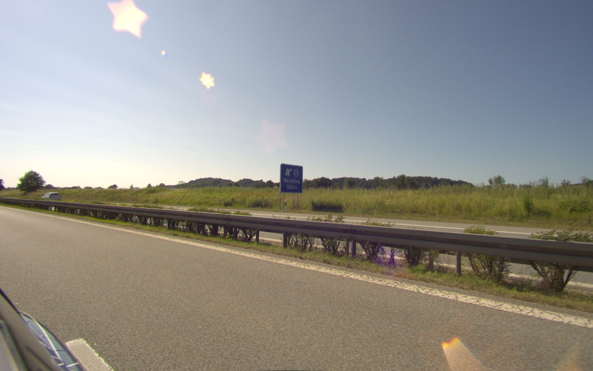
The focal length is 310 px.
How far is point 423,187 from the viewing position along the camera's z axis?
87.4 feet

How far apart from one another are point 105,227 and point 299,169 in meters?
18.3

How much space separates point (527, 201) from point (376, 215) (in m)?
9.08

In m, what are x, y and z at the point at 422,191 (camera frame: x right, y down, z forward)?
(11.22, 0.60, 26.36)

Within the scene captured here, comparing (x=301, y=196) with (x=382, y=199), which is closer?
(x=382, y=199)

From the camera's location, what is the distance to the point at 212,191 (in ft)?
152

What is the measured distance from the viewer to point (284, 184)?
88.7 ft

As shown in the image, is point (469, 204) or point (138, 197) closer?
point (469, 204)

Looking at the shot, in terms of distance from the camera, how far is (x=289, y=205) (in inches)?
1151

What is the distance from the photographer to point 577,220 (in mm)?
16343

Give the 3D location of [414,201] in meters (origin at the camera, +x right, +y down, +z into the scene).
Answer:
(9.77, 1.31, 24.54)

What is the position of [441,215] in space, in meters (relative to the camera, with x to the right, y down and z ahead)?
(10.14, 2.03, 20.83)

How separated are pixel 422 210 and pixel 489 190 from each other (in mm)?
5822

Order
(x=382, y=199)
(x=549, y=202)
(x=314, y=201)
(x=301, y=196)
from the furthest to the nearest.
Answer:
1. (x=301, y=196)
2. (x=314, y=201)
3. (x=382, y=199)
4. (x=549, y=202)

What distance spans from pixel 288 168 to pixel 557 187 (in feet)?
66.2

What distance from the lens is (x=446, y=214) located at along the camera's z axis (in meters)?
20.7

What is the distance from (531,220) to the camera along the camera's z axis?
1736 cm

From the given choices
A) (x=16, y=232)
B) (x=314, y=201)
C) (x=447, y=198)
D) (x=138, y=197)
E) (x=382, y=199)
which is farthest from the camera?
(x=138, y=197)

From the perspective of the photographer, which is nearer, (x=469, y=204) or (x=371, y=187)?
(x=469, y=204)

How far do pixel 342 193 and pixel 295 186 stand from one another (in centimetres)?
639

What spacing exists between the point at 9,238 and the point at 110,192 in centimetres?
5945

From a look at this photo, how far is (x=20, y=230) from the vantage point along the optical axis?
12327mm

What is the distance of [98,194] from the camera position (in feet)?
211
